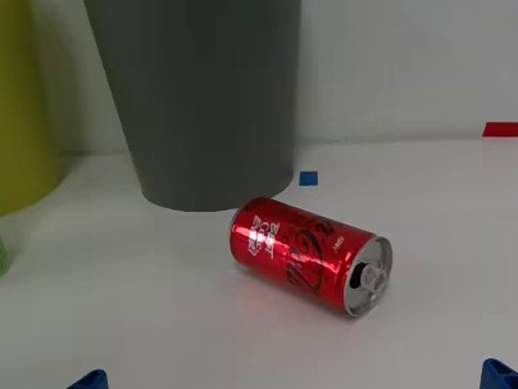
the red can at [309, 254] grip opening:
0.051 m
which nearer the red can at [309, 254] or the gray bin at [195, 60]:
the red can
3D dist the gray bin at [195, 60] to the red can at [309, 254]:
0.188 m
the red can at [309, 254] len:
0.115 m
